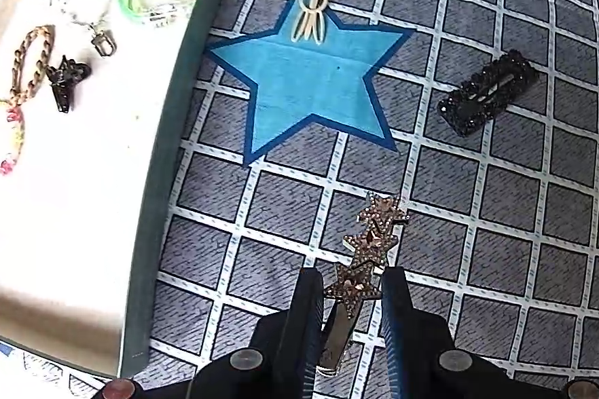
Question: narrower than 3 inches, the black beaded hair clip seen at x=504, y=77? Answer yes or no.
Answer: Yes.

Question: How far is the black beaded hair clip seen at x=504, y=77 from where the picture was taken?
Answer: Around 25.5 centimeters.

